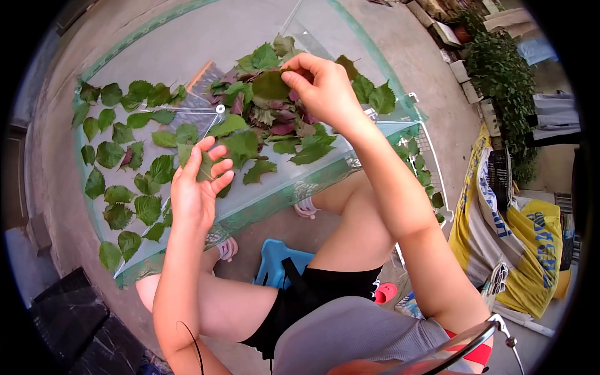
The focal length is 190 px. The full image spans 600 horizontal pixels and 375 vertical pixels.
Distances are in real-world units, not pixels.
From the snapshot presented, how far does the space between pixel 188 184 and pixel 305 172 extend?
0.17 metres

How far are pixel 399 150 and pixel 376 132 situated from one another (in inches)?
20.69

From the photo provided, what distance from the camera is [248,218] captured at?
0.28 metres

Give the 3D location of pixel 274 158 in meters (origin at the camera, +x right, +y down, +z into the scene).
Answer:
(-0.042, -0.064, 0.364)

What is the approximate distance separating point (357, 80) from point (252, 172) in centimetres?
30.9

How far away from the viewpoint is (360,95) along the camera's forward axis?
1.231 ft

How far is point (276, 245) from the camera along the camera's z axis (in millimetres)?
748

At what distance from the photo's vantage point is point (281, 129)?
1.354 ft

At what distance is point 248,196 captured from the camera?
11.53 inches

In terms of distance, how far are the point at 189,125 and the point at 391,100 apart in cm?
49.5

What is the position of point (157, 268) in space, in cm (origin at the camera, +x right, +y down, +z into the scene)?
(-24.0, 13.3, 24.6)

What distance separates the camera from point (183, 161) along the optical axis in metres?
0.23

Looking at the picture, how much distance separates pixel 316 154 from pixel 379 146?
13.0 cm

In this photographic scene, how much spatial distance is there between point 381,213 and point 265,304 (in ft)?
1.13

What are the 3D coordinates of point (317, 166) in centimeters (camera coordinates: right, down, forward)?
(3.3, -3.8, 29.5)

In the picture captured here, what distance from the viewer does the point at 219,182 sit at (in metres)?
0.26

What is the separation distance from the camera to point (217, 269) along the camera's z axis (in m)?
0.73

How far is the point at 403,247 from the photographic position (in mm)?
283
